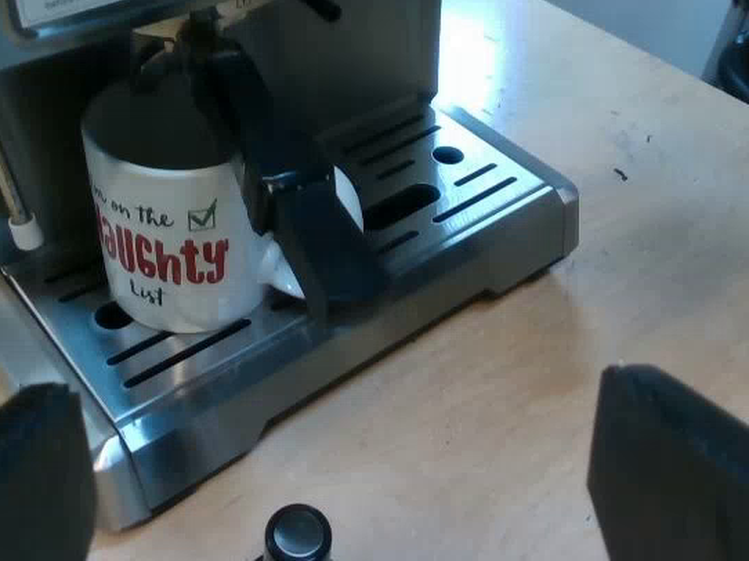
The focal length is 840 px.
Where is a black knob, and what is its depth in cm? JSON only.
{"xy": [297, 534], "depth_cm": 30.4}
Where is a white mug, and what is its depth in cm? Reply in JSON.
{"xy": [162, 243], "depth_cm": 34.6}
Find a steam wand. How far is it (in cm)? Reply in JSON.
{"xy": [3, 174], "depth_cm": 36.4}
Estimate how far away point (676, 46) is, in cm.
133.8
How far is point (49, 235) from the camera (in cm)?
40.5
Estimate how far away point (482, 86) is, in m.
0.664
